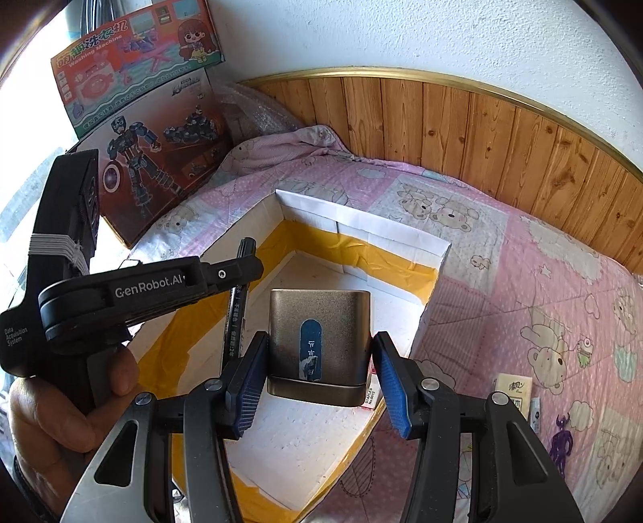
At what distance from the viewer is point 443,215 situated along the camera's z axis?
15.80 inches

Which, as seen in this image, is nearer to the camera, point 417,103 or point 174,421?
point 174,421

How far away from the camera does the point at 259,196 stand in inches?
20.42

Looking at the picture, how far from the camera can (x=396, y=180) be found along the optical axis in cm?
48.4

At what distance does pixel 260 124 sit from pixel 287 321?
630 millimetres

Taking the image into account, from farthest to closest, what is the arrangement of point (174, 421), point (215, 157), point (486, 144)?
1. point (215, 157)
2. point (486, 144)
3. point (174, 421)

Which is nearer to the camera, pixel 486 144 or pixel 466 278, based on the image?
pixel 466 278

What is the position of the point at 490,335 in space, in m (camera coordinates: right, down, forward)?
(0.218, 0.080, 0.258)

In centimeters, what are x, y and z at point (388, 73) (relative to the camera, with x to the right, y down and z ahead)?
(13.3, -39.2, 35.7)

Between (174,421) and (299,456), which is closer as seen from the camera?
(174,421)

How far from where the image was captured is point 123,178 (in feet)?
1.40

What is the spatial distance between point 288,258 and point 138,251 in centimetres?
42.2

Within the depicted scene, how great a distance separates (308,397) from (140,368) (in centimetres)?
23.3

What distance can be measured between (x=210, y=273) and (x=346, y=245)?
19.5 cm

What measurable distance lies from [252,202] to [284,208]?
229 millimetres

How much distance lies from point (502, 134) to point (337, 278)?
0.41 meters

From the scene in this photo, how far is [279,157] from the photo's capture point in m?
0.56

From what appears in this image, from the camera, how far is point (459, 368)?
0.24 metres

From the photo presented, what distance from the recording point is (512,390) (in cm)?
19.0

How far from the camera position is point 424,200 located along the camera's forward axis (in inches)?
17.03

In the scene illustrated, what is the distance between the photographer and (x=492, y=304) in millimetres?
283

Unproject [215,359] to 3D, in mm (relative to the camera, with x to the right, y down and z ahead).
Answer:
(-144, 118, 300)

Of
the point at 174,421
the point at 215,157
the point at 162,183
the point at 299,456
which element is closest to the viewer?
the point at 174,421
